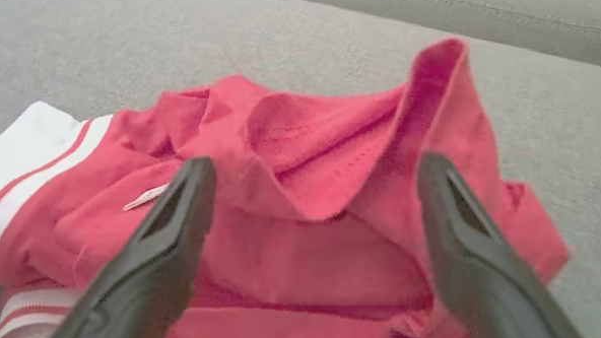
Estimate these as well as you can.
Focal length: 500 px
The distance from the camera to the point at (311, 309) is 16 cm.
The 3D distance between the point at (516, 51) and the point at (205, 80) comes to 23 cm.
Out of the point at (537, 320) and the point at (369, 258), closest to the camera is the point at (537, 320).
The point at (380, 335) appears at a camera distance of 15 cm.
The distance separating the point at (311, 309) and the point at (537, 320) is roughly 9 cm.
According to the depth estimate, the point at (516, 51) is 37 cm from the camera.
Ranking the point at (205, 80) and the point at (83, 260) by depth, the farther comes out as the point at (205, 80).
